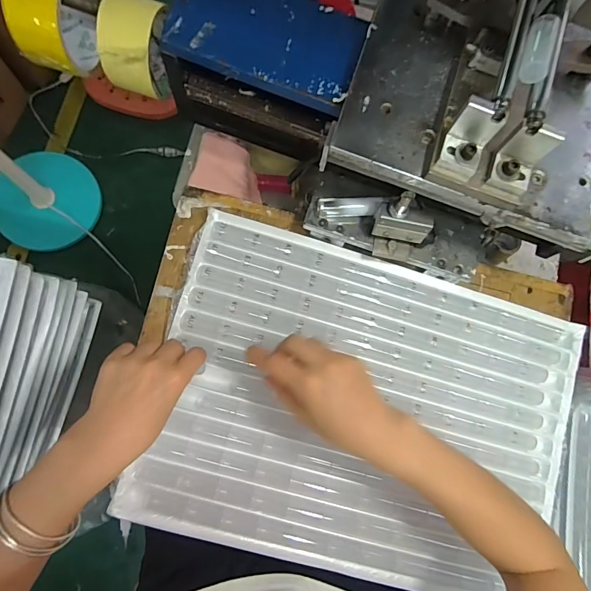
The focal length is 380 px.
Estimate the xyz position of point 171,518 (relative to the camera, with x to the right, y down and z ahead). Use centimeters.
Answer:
(-12.5, 22.7, 35.9)

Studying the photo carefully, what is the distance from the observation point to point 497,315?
43.5 centimetres

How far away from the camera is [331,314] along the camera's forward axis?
0.417m

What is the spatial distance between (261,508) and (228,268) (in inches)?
10.10

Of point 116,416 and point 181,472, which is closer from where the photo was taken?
point 116,416

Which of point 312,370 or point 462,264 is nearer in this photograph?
point 312,370

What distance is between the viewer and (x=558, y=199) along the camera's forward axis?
327 millimetres

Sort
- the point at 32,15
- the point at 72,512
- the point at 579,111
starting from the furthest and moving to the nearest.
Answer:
the point at 32,15
the point at 579,111
the point at 72,512

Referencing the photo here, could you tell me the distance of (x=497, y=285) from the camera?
1.515 feet

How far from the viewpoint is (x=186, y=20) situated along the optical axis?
14.06 inches

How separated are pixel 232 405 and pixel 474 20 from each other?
421mm

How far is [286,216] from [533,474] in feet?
1.345

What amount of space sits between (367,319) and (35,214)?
40.08 inches

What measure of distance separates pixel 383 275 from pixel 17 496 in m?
0.387

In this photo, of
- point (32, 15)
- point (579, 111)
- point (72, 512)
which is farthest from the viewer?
point (32, 15)

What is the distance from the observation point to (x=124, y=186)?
110.4 centimetres

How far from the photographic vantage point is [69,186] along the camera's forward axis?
3.514ft

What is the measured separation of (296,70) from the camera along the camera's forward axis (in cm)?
35.8

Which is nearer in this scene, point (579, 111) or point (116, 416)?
point (116, 416)

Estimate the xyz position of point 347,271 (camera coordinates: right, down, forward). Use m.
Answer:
(0.060, -0.023, 0.435)

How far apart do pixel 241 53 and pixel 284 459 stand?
383 mm

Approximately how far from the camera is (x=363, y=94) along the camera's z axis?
1.102ft

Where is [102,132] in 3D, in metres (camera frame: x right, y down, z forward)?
(-0.551, -0.456, 1.174)
